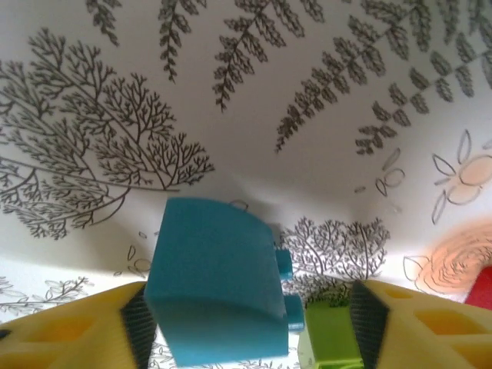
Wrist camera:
Taking x as the pixel column, increasing rightward, which object would argmax over x return: the blue lego at (x=215, y=277) or the green lego at (x=330, y=338)? Answer: the green lego
To stack the green lego at (x=330, y=338) on top of the blue lego at (x=215, y=277), which way across the picture must the green lego at (x=330, y=338) be moved, left or right? Answer: left
First claim: the blue lego at (x=215, y=277) is closer to the camera than the green lego at (x=330, y=338). Second claim: the green lego at (x=330, y=338) is closer to the camera than the blue lego at (x=215, y=277). Which should be rejected, the second claim or the first claim? Answer: the second claim
Someone ordered these by distance from the lens, farthest first: the blue lego at (x=215, y=277), then the green lego at (x=330, y=338). Is that correct or wrong? Answer: wrong
